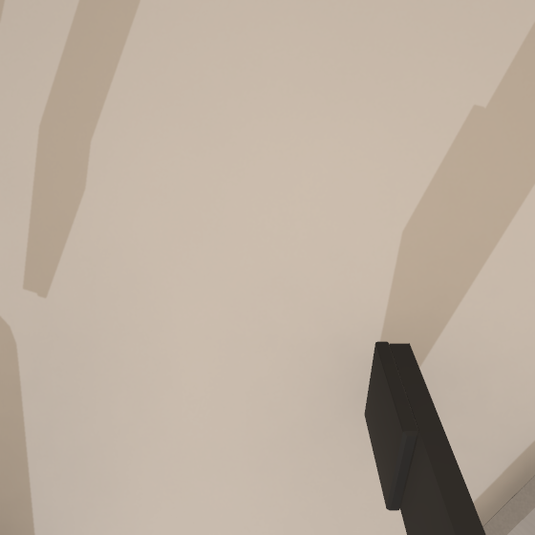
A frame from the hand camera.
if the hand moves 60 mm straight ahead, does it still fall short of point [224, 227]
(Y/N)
N.

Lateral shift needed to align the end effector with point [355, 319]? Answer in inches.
Should be 1.4 in right.

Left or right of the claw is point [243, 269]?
Point [243, 269]? right.

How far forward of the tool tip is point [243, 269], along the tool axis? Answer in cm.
1.8 cm along the approach axis.

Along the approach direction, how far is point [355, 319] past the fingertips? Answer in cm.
Approx. 1.1 cm.

